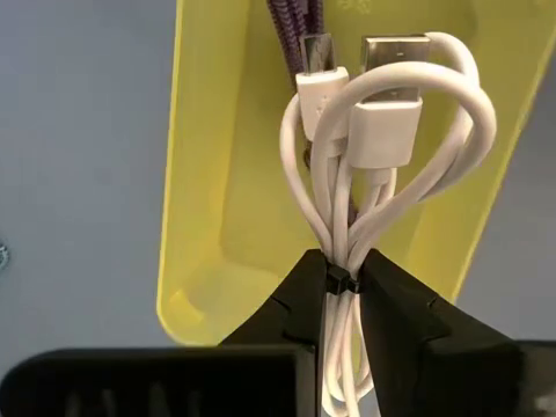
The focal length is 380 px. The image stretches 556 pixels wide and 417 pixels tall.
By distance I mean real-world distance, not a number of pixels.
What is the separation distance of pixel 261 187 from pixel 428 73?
0.15 metres

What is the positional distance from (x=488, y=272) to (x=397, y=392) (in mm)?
173

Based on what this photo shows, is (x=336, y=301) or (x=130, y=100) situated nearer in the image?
(x=336, y=301)

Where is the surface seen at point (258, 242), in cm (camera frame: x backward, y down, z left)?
(-23.0, 2.1, 1.1)

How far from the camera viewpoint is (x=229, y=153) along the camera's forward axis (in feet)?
0.70

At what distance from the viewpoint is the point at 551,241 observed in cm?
19.3

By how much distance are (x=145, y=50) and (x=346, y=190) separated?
0.529 ft

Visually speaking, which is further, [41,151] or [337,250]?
[41,151]

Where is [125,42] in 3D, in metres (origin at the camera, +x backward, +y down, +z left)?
(-0.205, -0.088, 0.080)

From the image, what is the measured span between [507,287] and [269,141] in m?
0.16

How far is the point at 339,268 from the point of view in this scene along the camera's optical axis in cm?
9.7

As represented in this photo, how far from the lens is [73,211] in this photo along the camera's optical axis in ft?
0.81

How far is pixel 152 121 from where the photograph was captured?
0.715ft

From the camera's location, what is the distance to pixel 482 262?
0.21 m

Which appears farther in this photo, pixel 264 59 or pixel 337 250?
pixel 264 59

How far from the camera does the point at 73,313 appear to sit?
0.28m

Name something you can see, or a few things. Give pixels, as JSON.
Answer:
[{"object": "white cable", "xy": [375, 174]}]

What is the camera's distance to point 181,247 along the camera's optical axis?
0.18m
